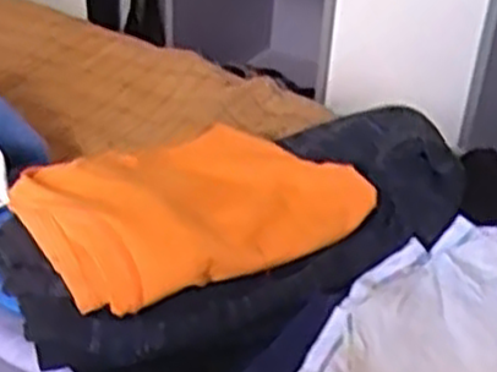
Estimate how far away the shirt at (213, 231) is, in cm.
77.7
